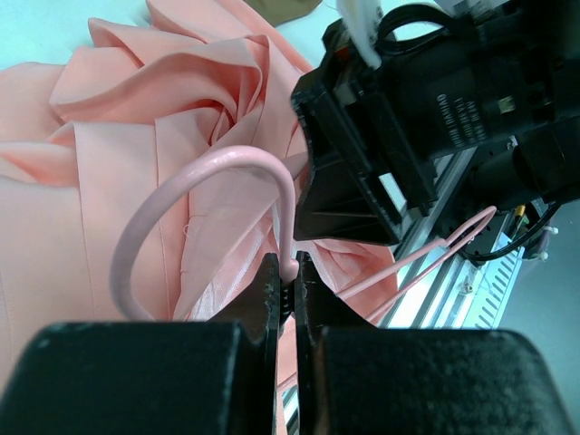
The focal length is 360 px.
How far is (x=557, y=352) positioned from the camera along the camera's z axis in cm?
41.4

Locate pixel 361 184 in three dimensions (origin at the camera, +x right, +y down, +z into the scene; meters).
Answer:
(0.037, -0.018, 0.188)

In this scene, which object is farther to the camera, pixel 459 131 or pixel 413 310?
pixel 413 310

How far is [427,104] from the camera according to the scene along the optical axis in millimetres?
165

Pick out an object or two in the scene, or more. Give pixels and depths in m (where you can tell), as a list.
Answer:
- skirt (136, 118): 0.324 m
- hanger (208, 168)

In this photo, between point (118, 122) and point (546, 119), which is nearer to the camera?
point (546, 119)

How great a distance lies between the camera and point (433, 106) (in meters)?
0.164

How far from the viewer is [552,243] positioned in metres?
0.470

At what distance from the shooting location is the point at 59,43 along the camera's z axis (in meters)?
0.320

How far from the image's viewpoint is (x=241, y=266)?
0.252 m

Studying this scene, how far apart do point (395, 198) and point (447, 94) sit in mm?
59

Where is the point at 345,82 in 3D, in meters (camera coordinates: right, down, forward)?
(0.024, -0.061, 0.157)

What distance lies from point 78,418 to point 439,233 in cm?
41.2

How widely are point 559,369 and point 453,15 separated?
445mm

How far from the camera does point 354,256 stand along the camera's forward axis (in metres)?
0.318

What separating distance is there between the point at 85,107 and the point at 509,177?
42.9 centimetres

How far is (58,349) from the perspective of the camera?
0.107ft
